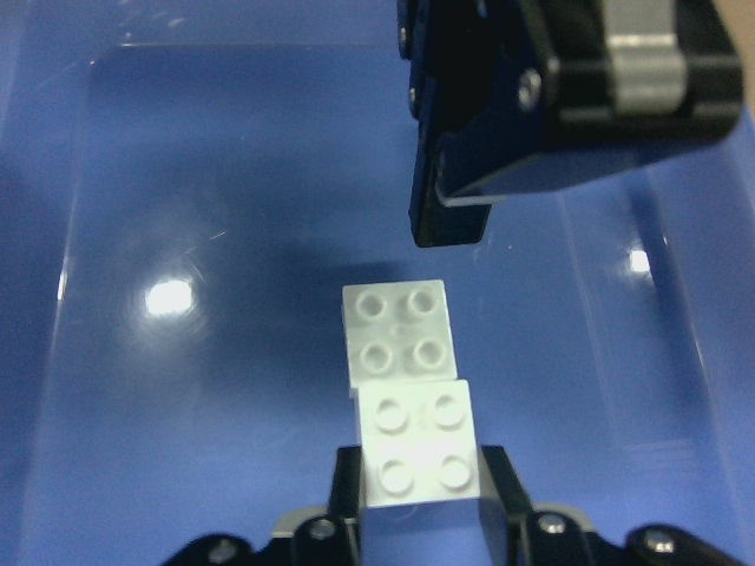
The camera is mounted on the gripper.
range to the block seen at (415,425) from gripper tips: 2.0 cm
